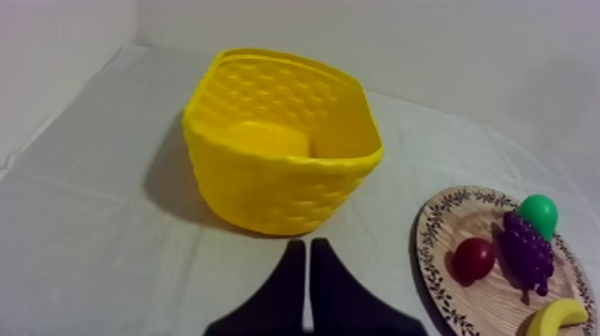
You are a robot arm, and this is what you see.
Question: Which is safer from a crop that removes the bottom part of the photo, the banana at pixel [563, 312] or the small red fruit at pixel [473, 259]?
Options: the small red fruit | the banana
Answer: the small red fruit

Question: If you rescaled a life-size picture of the small red fruit at pixel [473, 259] to the real size of the yellow basket at pixel [284, 140], would it get bigger?
Options: yes | no
Answer: yes

Question: If a crop mistakenly cut the banana at pixel [563, 312] out of the photo, which half was kept, right or left?
Options: right | left
Answer: left

Question: If only the left half of the picture were kept, would the banana at pixel [563, 312] be cropped out?
Options: yes | no
Answer: yes

